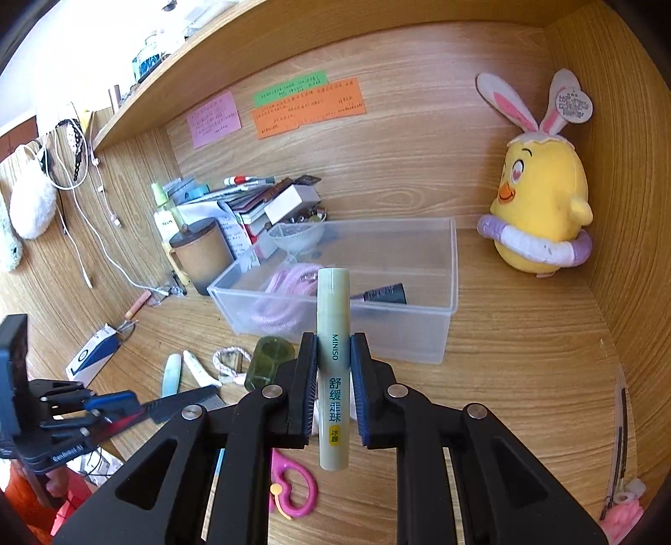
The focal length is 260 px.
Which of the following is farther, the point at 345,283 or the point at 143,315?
the point at 143,315

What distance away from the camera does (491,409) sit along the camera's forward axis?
16.2 cm

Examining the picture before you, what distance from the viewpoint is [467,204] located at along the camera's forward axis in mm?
380

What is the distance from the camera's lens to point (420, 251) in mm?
328

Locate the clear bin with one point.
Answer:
(445, 293)

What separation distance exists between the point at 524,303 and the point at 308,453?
274 mm

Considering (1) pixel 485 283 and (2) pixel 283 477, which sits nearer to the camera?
(2) pixel 283 477

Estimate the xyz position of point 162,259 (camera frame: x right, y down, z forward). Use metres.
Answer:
(-0.401, -0.032, 0.507)

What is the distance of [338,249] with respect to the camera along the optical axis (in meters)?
0.376

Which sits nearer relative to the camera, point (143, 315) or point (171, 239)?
point (171, 239)

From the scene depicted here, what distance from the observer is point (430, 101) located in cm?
30.6

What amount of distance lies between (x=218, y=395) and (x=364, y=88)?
0.459 m

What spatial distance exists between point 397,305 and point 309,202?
0.959 ft

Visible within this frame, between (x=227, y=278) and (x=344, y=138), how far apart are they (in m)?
0.286

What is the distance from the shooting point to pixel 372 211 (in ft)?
1.467

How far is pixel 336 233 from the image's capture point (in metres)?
0.358

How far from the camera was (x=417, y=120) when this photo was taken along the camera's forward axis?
332 mm

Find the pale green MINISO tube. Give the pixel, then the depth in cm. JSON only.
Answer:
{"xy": [333, 356], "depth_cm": 10.9}

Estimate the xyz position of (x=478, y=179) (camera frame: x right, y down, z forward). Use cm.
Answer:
(22.7, -14.8, 34.8)
